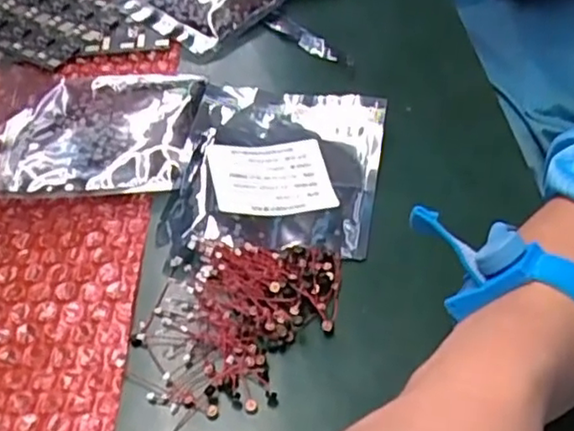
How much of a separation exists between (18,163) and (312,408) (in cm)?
19.4

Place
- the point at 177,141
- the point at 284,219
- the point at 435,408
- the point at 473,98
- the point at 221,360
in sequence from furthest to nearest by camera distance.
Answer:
1. the point at 473,98
2. the point at 177,141
3. the point at 284,219
4. the point at 221,360
5. the point at 435,408

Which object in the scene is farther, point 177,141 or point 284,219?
point 177,141

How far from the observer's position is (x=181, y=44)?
41.7 cm

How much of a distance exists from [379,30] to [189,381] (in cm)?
28.3

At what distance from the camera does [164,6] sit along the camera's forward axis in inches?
17.34

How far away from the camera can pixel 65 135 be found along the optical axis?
1.145ft

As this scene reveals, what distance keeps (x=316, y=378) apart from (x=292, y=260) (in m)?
0.053

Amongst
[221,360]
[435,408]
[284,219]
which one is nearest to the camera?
[435,408]

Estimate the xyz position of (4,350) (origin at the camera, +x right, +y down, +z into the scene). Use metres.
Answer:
(-0.116, 0.056, 0.269)

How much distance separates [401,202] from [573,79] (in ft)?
1.606

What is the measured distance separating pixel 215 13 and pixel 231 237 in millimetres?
191

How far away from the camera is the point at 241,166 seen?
32.6 centimetres

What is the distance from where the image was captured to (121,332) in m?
0.272

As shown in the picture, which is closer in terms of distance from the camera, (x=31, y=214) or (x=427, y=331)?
(x=427, y=331)

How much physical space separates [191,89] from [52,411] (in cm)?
19.2

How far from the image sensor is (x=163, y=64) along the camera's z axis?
1.345ft

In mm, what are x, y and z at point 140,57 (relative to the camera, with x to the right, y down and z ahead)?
(-92, -100, 412)

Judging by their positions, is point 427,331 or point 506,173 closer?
point 427,331

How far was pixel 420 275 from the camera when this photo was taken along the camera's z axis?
0.944 feet

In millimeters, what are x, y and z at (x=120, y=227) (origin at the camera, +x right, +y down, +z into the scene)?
(-80, 6, 314)

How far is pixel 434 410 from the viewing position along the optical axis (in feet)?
0.474

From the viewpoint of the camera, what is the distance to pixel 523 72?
2.306 feet
